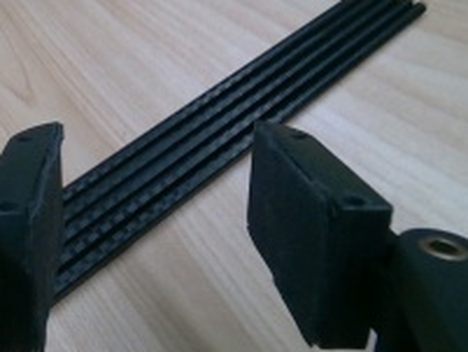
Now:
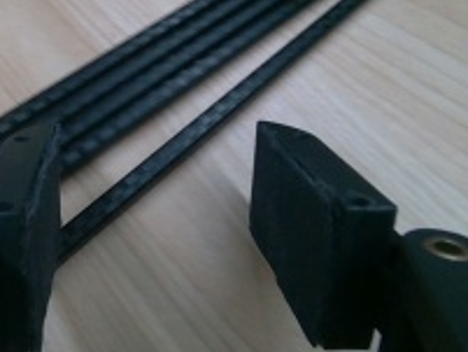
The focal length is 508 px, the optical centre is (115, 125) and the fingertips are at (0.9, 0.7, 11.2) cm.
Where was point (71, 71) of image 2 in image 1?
[94, 165]
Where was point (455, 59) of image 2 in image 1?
[395, 148]
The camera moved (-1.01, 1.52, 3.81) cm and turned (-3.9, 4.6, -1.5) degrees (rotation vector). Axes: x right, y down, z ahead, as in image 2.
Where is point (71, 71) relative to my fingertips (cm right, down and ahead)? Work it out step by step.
In image 1: (94, 165)
Lens distortion: small
With the camera's turn undone = (94, 165) rotated by (3.9, -4.6, 1.5) degrees = (52, 129)
Shift in y = 129 - 71 = 58 px
Pixels from centre = 129 - 125 = 4 px
Depth = (focal length * move down - pixels from centre * move ahead) / shift = (508 * 1.52 - 4 * 3.81) / 58 = (772.16 - 15.24) / 58 = 756.92 / 58 = 13.1 cm
Right of the camera = (x - centre x) * depth / focal length = (71 - 115) * 13.1 / 508 = -1.1 cm
Down from the camera = (y - centre y) * depth / focal length = (71 - 125) * 13.1 / 508 = -1.4 cm
Offset = (right, down, depth) - fingertips = (-1.1, -1.4, 13.1) - (0.9, 0.7, 11.2) = (-2.0, -2.1, 1.9) cm
Between the fingers? no
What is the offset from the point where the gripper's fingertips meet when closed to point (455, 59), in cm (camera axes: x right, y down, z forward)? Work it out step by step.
In image 1: (395, 148)
Lens distortion: small
With the camera's turn undone = (395, 148) rotated by (3.9, -4.6, 1.5) degrees = (343, 120)
Shift in x = 343 - 455 = -112 px
Pixels from centre = 343 - 115 = 228 px
Depth = (focal length * move right - pixels from centre * move ahead) / shift = (508 * (-1.01) - 228 * 3.81) / (-112) = (-513.08 - 868.68) / (-112) = -1381.76 / (-112) = 12.3 cm
Right of the camera = (x - centre x) * depth / focal length = (455 - 115) * 12.3 / 508 = 8.2 cm
Down from the camera = (y - centre y) * depth / focal length = (59 - 125) * 12.3 / 508 = -1.6 cm
Offset = (right, down, depth) - fingertips = (8.2, -1.6, 12.3) - (0.9, 0.7, 11.2) = (7.3, -2.3, 1.1) cm
Between the fingers? no
